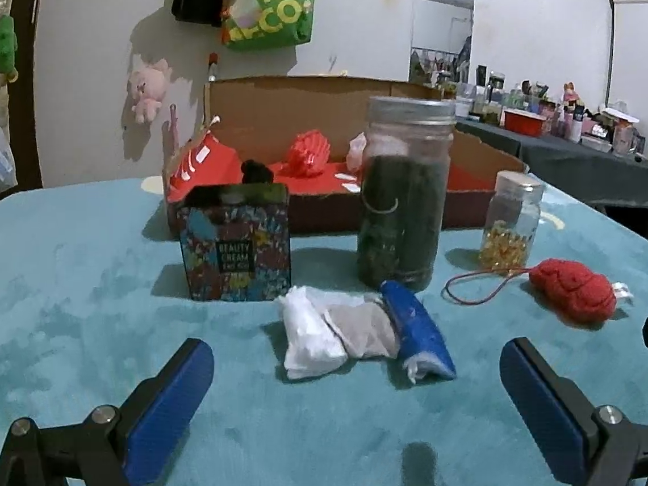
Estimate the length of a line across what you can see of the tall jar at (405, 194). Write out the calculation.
Real size ≈ 5.3 cm
Edge pixels: (361, 190), (445, 198)
Size in pixels = √((445 - 361)² + (198 - 190)²) = 84 px
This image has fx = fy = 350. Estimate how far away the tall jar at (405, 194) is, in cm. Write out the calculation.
Distance from the camera = focal length · real size / size in pixels = 350 · 5.3 / 84 = 22.1 cm
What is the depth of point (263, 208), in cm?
18.8
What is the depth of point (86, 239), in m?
0.266
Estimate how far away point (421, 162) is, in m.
0.195
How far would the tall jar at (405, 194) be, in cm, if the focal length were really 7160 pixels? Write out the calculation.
Distance from the camera = focal length · real size / size in pixels = 7160 · 5.3 / 84 = 451.8 cm
